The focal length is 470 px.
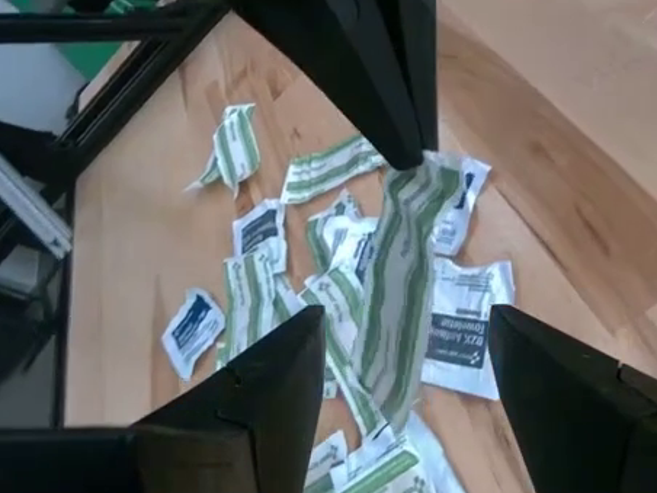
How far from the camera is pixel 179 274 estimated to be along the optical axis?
35.5 centimetres

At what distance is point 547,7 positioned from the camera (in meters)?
0.232

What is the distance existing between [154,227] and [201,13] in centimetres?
22.9

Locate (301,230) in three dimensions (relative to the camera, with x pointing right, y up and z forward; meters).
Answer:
(-0.015, 0.010, 0.286)

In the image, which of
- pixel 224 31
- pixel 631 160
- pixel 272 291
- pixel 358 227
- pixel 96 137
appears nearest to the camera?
pixel 631 160

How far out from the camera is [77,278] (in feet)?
1.523

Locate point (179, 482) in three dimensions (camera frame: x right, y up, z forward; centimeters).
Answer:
(-1.3, -2.1, 4.3)

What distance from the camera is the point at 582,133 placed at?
0.645 ft

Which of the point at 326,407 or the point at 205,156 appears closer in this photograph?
the point at 326,407

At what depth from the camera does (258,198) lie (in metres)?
0.328

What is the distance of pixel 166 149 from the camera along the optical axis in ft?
1.467

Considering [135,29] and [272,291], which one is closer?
[272,291]

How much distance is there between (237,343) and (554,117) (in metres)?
0.208

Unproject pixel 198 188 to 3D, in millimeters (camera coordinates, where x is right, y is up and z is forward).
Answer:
(-102, 46, 383)

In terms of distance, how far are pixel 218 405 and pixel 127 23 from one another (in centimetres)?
50.0

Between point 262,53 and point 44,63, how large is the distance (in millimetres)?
2587

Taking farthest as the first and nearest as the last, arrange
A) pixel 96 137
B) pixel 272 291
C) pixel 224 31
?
pixel 96 137, pixel 224 31, pixel 272 291

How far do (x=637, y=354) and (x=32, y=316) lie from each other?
289.6 cm

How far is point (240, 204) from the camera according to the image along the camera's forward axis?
33.9 centimetres

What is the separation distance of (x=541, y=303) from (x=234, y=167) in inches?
9.68

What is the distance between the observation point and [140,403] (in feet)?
1.076

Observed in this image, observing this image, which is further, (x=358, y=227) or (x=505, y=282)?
(x=358, y=227)

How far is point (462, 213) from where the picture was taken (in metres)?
0.220
